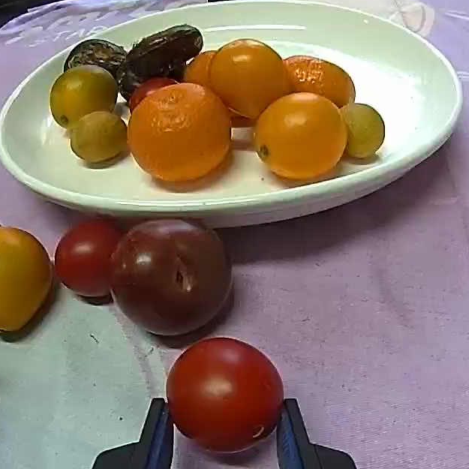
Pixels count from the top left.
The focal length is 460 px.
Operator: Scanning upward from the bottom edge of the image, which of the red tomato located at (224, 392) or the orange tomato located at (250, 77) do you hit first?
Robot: the red tomato
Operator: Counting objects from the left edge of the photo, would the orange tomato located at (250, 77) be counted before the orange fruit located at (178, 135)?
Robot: no
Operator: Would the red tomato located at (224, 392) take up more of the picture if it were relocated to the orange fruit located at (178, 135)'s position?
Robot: no
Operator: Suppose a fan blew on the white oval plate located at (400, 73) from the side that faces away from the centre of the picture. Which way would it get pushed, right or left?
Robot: left
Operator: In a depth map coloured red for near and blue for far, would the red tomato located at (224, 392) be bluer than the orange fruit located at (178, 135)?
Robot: no
